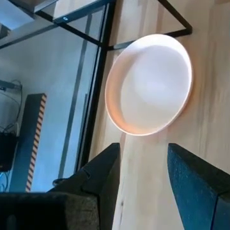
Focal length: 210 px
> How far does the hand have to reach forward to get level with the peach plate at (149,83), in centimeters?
29.1
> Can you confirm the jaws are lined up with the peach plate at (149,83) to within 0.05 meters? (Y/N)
Y
